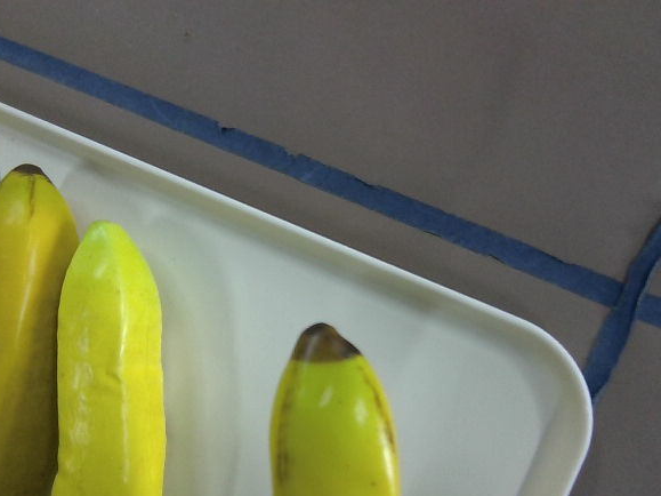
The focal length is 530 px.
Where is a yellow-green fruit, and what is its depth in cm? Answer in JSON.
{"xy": [335, 471], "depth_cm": 12.2}
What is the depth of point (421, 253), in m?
0.200
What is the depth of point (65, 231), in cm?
19.6
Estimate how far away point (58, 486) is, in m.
0.181
